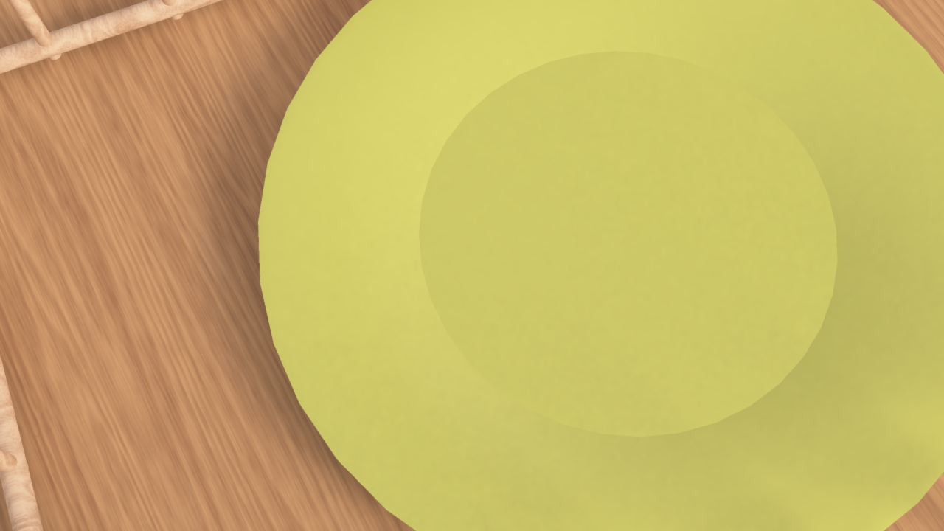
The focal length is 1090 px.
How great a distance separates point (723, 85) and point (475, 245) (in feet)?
0.345

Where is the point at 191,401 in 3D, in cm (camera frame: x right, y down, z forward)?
(-8.9, 4.3, 34.4)

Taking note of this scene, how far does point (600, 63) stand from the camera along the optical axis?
382 millimetres

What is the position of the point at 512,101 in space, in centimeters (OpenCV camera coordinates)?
(1.4, -5.7, 37.7)

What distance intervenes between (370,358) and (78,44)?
16.0 centimetres

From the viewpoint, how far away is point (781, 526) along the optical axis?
12.38 inches

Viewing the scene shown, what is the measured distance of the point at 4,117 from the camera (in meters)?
0.381

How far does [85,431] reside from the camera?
0.341 metres

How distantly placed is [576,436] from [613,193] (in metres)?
0.084

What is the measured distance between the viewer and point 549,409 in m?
0.337

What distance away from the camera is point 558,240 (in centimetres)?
35.8

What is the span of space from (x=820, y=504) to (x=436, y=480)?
0.112 meters

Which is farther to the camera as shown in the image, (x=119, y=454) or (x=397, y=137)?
(x=397, y=137)

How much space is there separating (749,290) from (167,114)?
0.208 metres

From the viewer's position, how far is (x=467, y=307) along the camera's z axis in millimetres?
350

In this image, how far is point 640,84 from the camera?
378mm

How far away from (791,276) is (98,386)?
0.225 m

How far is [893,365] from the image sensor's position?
0.334 meters

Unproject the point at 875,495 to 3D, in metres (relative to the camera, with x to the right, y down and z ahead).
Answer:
(0.118, 0.067, 0.316)

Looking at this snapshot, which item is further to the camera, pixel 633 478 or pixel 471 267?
pixel 471 267
